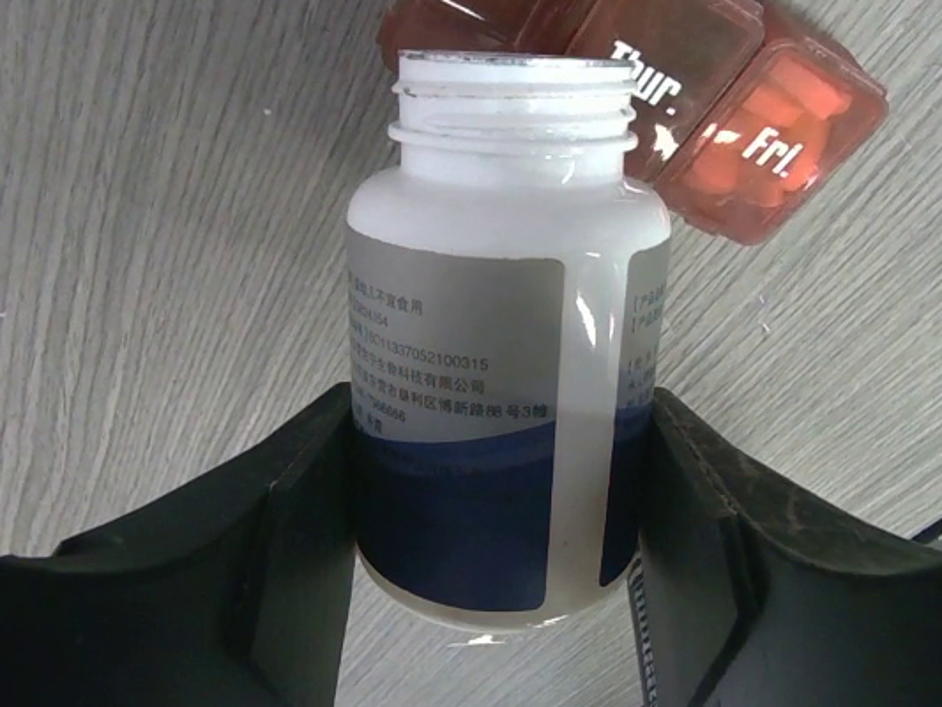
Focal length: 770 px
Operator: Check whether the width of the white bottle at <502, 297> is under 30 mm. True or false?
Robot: False
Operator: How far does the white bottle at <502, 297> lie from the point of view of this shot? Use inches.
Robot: 3.9 in
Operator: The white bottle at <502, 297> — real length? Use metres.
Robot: 0.086 m
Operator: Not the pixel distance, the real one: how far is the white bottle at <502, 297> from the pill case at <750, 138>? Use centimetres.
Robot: 6.6 cm
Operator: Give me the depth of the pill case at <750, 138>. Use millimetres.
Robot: 138 mm
